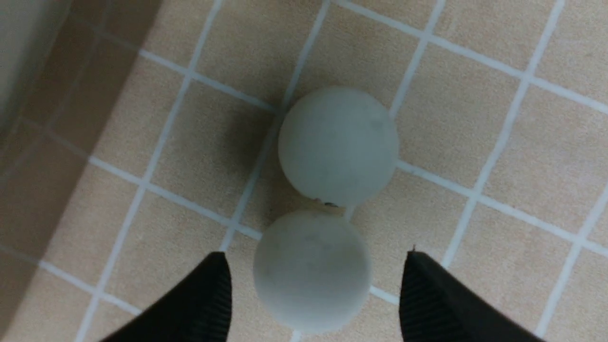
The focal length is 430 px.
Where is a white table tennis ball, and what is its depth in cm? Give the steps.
Pixel: (338, 139)
Opposite edges: (324, 201), (353, 89)
Apparent size = sqrt((353 - 324)^2 + (201 - 89)^2) = 116 px
Actual size ≈ 3.7 cm
Depth = focal length * actual size / apparent size = 430 * 3.7 / 116 = 13.7 cm
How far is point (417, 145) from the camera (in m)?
0.159
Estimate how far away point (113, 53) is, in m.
0.167
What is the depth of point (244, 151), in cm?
16.3
